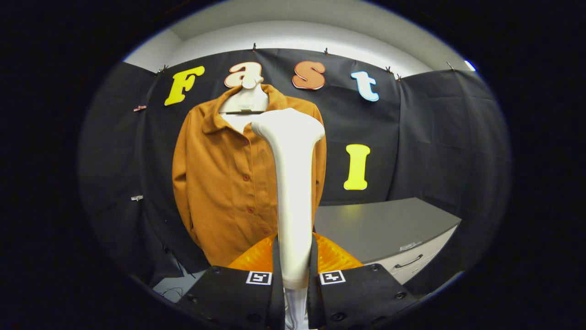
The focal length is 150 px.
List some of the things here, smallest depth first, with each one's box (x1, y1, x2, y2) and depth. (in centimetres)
- white mannequin: [251, 108, 325, 330]; 12.5 cm
- brown button-up shirt: [172, 84, 326, 266]; 34.9 cm
- white mannequin: [219, 76, 269, 134]; 35.1 cm
- yellow letter: [225, 62, 261, 88]; 65.2 cm
- yellow letter: [344, 144, 370, 190]; 83.6 cm

